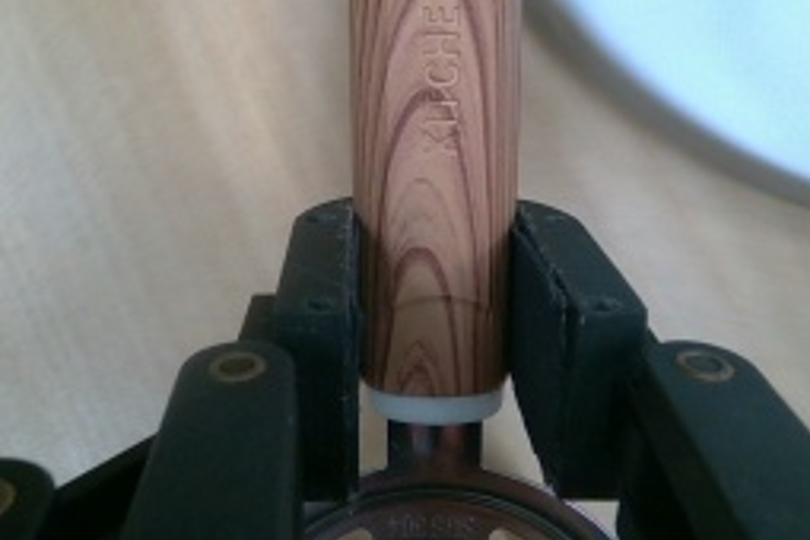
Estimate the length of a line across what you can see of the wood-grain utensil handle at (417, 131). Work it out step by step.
True span ≈ 2.2 cm
Edge pixels: (354, 131), (516, 131)
Span in pixels = 516 - 354 = 162 px
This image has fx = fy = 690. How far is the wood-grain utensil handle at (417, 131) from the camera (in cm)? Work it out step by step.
Depth = focal length · true span / span in pixels = 690 · 2.2 / 162 = 9.4 cm
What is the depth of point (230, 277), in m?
0.129
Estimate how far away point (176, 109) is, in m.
0.130
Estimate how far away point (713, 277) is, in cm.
13.2
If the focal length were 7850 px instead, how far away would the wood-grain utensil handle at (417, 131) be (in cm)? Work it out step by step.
Depth = focal length · true span / span in pixels = 7850 · 2.2 / 162 = 106.6 cm
